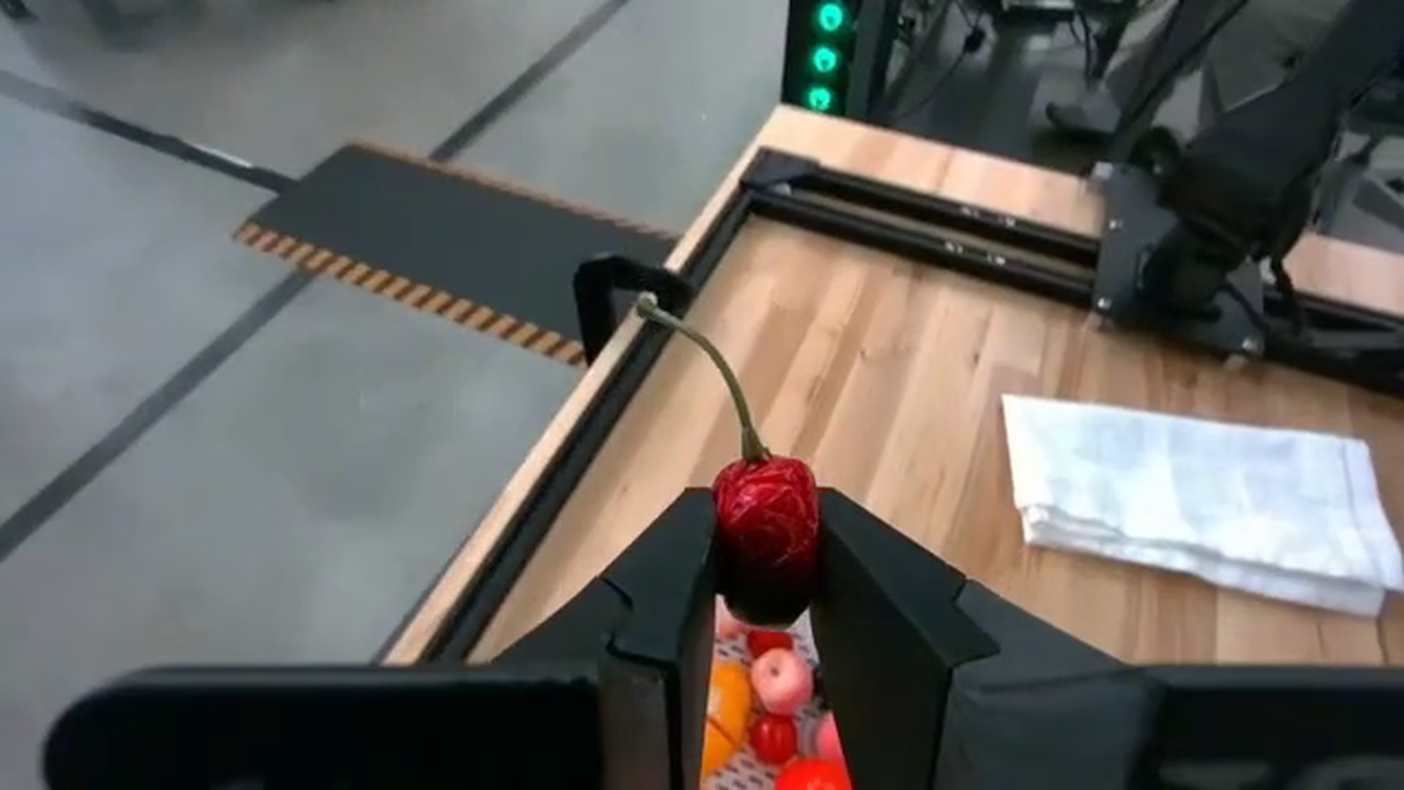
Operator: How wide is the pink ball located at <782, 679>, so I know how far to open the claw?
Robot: About 3.0 cm.
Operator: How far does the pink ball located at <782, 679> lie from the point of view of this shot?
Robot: About 37.7 cm.
